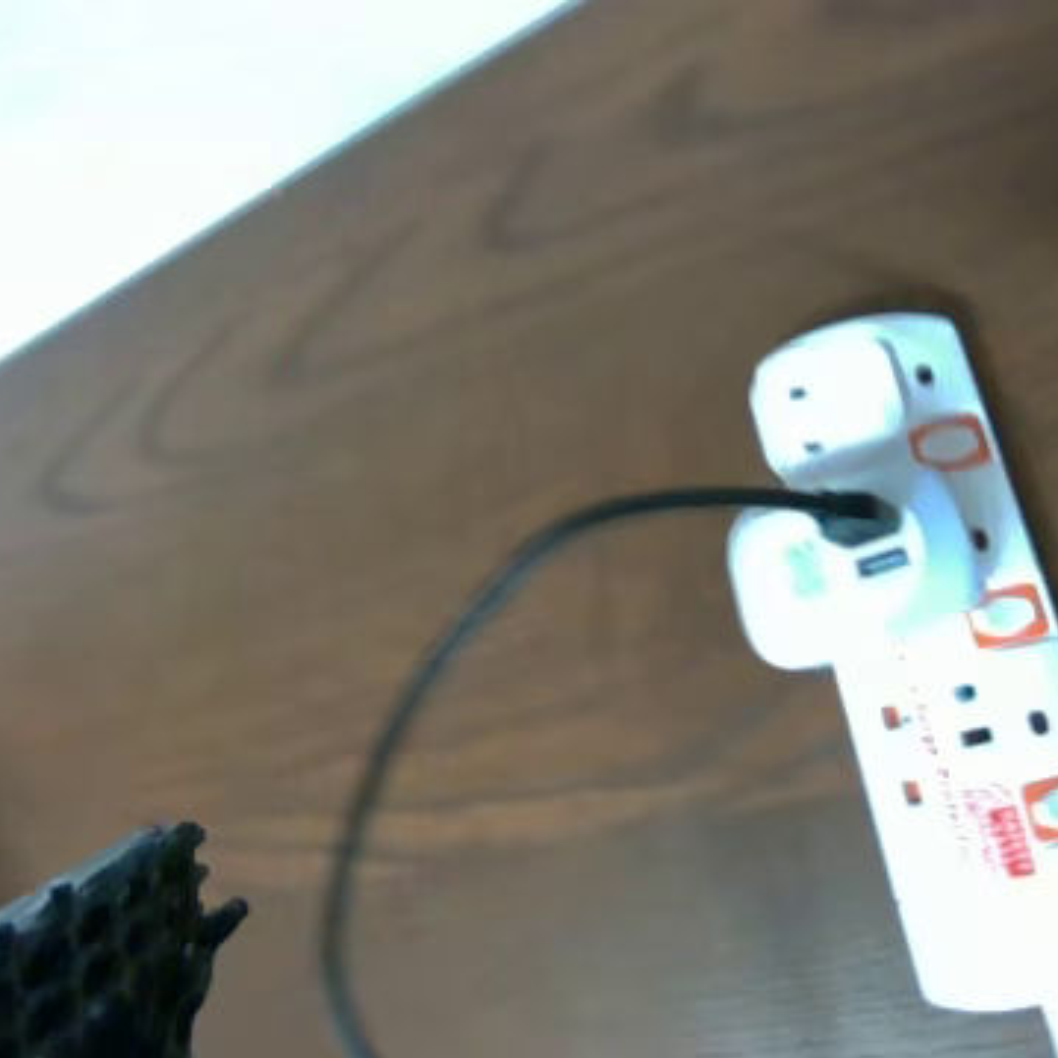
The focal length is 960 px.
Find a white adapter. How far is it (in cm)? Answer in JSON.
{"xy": [915, 608], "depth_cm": 25.7}
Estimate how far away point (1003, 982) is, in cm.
25.9
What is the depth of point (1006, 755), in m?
0.27
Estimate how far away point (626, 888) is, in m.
0.34
